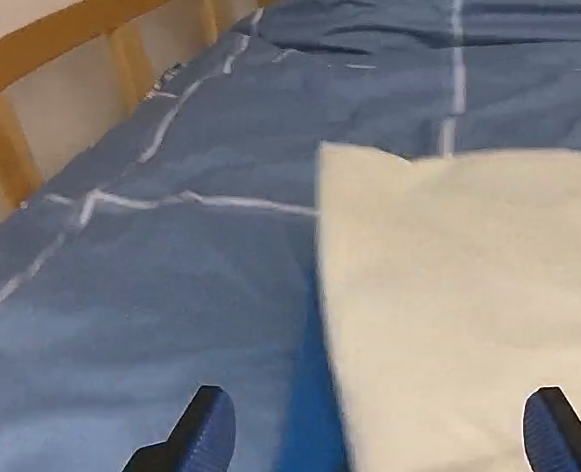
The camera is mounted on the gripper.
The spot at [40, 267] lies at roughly 437 millimeters from the camera.
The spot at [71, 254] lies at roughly 444 millimeters from the camera.
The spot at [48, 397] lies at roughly 309 millimeters from the camera.
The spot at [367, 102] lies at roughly 555 millimeters from the camera.
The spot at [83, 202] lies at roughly 518 millimeters from the camera.
